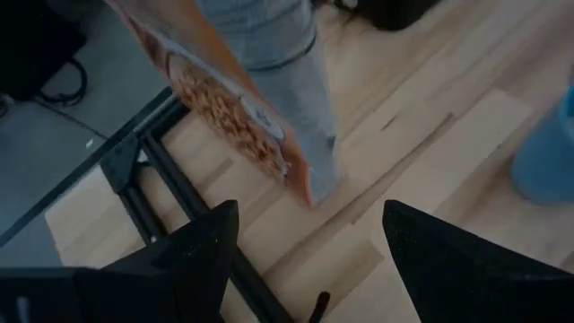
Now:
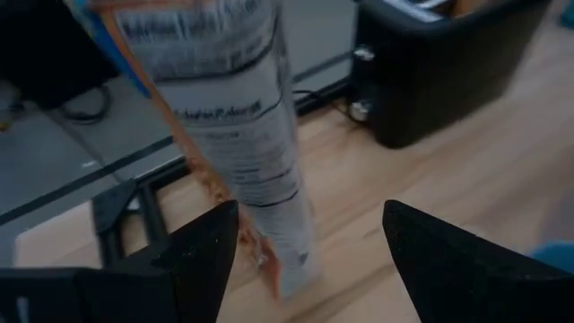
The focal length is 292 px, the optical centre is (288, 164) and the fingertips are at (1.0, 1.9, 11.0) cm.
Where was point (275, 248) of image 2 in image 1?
[299, 151]
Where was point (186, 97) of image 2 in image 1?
out of view
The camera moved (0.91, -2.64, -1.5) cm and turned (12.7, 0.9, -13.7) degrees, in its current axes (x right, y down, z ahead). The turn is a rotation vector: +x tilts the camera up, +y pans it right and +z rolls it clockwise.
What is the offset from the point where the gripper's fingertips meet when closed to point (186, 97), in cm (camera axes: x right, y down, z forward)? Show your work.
Same point in image 1: out of view, so can't triangulate
Estimated depth ≈ 9.6 cm
Right of the camera = (x - centre x) * depth / focal length = (186 - 288) * 9.6 / 292 = -3.4 cm
Down from the camera = (y - centre y) * depth / focal length = (97 - 164) * 9.6 / 292 = -2.2 cm
From the fingertips = (right, down, depth) - fingertips = (-3.4, -2.2, 9.6) - (1.0, 1.9, 11.0) = (-4.4, -4.1, -1.4) cm
Would closing now pinch that exact spot? no
